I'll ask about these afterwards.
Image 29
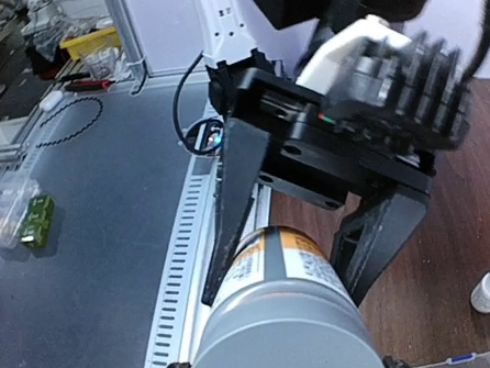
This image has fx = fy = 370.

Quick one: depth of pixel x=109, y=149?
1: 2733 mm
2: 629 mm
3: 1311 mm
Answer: 2
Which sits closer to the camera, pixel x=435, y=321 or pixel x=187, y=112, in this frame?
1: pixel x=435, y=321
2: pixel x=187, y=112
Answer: 1
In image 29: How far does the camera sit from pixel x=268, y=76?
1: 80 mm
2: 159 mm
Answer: 2
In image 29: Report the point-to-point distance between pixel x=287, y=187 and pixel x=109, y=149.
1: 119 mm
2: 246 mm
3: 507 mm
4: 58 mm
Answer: 3
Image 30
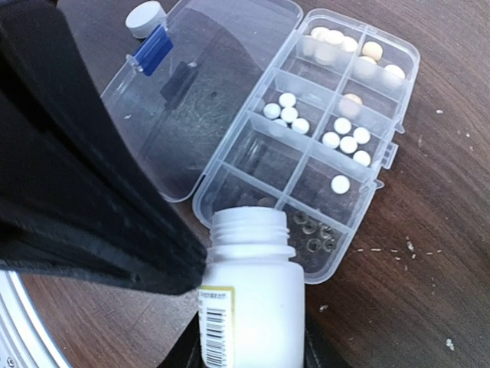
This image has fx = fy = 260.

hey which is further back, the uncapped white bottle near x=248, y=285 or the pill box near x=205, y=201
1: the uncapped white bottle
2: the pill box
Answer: 2
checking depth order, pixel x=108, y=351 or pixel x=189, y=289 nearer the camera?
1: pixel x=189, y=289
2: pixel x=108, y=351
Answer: 1
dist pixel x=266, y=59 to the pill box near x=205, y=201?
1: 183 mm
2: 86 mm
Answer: 2
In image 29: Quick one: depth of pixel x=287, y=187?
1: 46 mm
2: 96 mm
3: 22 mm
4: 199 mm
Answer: 4
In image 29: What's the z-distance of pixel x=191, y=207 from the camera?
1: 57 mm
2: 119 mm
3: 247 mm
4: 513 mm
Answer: 4
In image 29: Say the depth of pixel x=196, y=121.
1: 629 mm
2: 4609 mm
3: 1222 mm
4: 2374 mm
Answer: 1
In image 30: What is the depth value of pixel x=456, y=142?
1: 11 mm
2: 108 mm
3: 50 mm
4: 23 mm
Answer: 2
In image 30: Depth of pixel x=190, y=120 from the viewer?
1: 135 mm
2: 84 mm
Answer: 1
